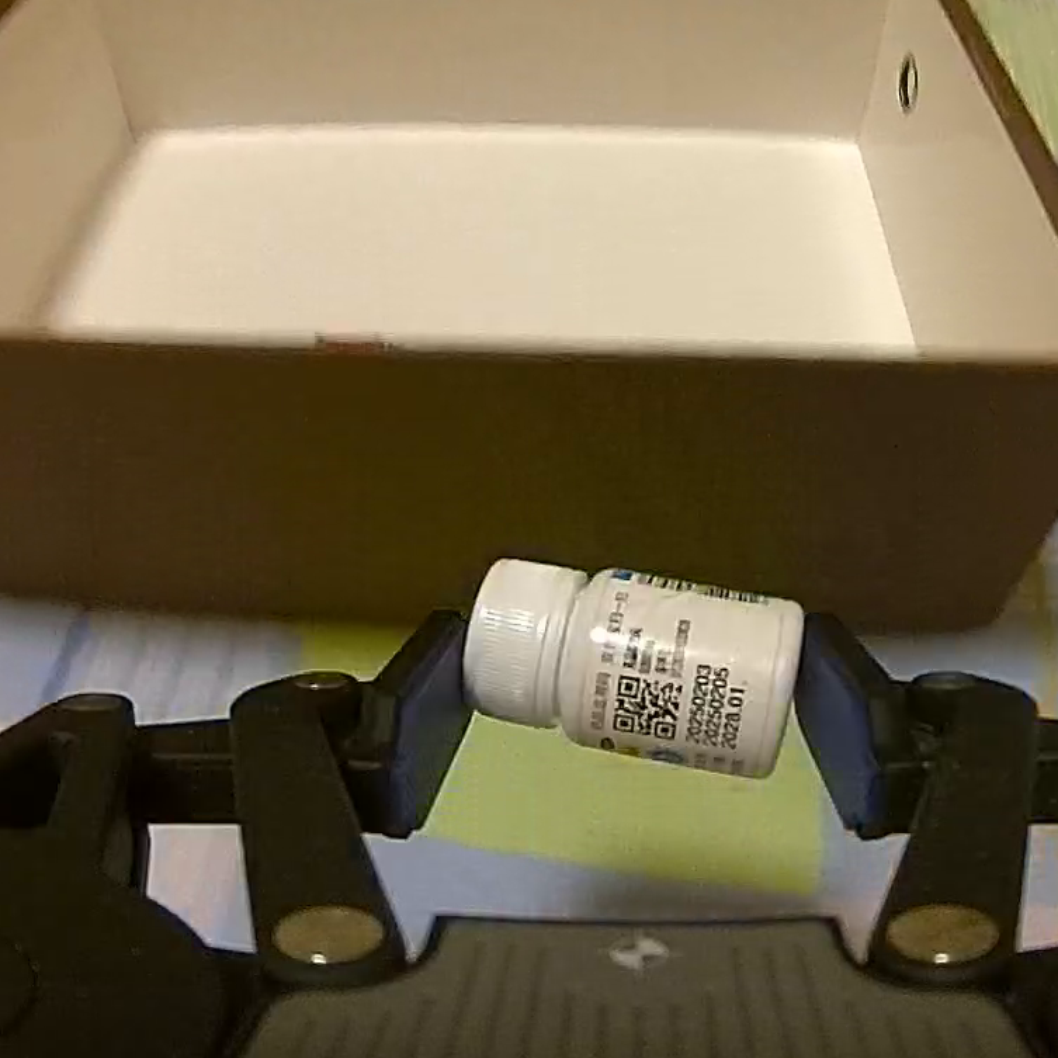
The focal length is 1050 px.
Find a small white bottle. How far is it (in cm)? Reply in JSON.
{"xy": [644, 665], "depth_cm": 13.5}
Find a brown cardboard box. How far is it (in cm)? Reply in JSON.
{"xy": [699, 252], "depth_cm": 40.9}
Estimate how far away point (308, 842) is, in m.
0.074
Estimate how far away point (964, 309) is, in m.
0.330
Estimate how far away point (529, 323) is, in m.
0.377
